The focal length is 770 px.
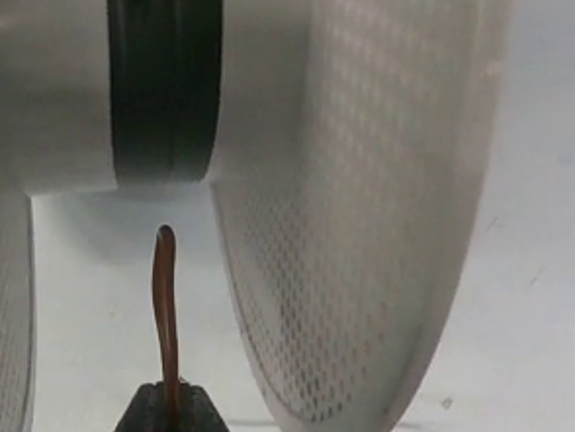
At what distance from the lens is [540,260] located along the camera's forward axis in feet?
1.000

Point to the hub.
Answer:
[16, 36]

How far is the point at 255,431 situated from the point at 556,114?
160 millimetres

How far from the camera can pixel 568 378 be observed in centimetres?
31.3

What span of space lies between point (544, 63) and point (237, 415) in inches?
6.66

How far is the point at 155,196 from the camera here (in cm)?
26.7

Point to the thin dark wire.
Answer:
[167,300]

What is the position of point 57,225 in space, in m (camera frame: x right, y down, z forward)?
(-0.080, 0.003, 0.260)

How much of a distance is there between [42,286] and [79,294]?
13 millimetres

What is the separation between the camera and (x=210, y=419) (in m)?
0.117

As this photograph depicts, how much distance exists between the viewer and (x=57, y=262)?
26.2cm

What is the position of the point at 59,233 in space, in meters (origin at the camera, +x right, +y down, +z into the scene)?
(-0.079, 0.006, 0.261)

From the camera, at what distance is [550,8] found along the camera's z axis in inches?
11.63

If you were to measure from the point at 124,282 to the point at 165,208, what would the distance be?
0.030m

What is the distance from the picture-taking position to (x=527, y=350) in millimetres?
308

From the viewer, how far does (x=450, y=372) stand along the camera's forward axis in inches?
11.85
